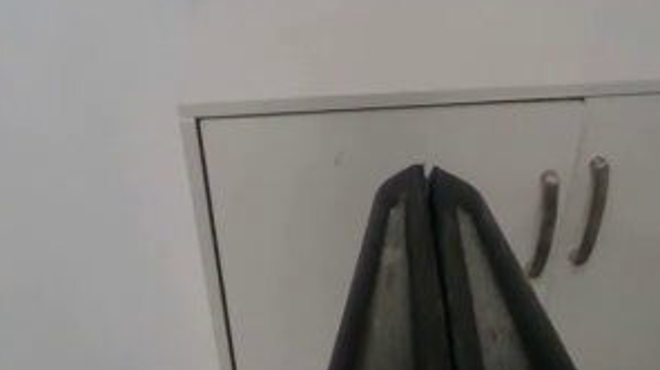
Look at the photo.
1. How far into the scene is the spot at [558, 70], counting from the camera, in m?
0.438
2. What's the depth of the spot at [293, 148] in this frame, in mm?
426
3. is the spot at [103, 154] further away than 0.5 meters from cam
yep
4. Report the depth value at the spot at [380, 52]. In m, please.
0.457
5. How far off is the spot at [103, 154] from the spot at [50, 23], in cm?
13.7
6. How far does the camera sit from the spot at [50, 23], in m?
0.666
